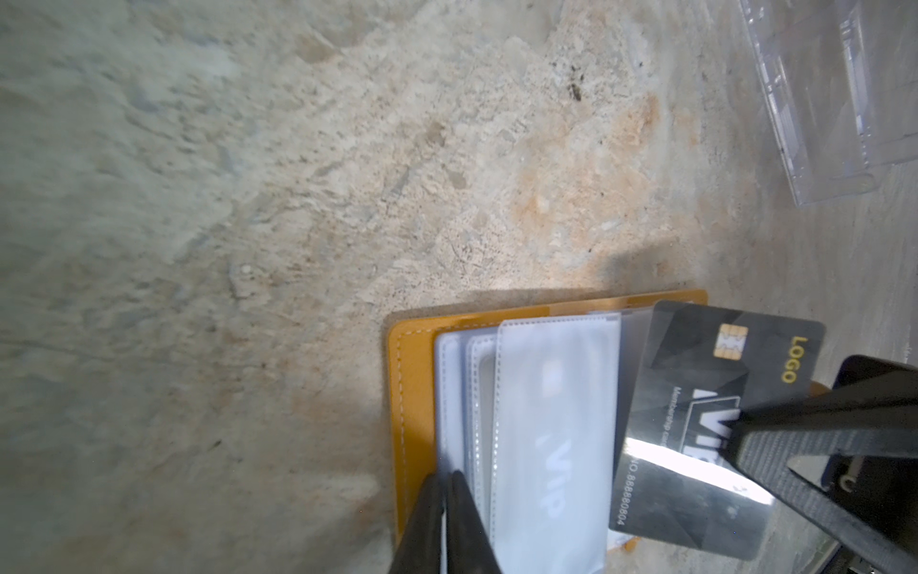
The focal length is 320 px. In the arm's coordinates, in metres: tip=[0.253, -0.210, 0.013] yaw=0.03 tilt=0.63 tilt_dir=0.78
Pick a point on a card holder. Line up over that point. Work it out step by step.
Card holder: pixel (415, 397)
Spot straight below the gripper: (442, 479)
Gap right in the picture ≈ -0.010 m
Gap up in the picture ≈ 0.026 m
Picture right, in the arm's axes = (cos(yaw), sin(yaw)) = (cos(0.03), sin(0.03)) = (1.000, 0.030)
Picture up, in the arm's axes = (-sin(yaw), cos(yaw)) = (-0.030, 1.000)
Move = gap right × picture right + gap up × picture up = -0.010 × (1.000, 0.030) + 0.026 × (-0.030, 1.000) = (-0.011, 0.026) m
Goal = tip + move = (0.253, -0.210) + (-0.011, 0.026) = (0.242, -0.184) m
Length of the move = √((-0.011)² + 0.026²) = 0.028 m
Lined up before the move (within 0.02 m)? 0.028 ≥ 0.02, so no
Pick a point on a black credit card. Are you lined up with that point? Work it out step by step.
Black credit card: pixel (685, 377)
Spot straight below the gripper: (442, 479)
Gap right in the picture ≈ 0.089 m
Gap up in the picture ≈ 0.023 m
Picture right, in the arm's axes = (cos(yaw), sin(yaw)) = (cos(0.03), sin(0.03)) = (1.000, 0.030)
Picture up, in the arm's axes = (-sin(yaw), cos(yaw)) = (-0.030, 1.000)
Move = gap right × picture right + gap up × picture up = 0.089 × (1.000, 0.030) + 0.023 × (-0.030, 1.000) = (0.088, 0.026) m
Goal = tip + move = (0.253, -0.210) + (0.088, 0.026) = (0.341, -0.184) m
Length of the move = √(0.088² + 0.026²) = 0.092 m
Lined up (within 0.02 m)? 0.092 ≥ 0.02, so no
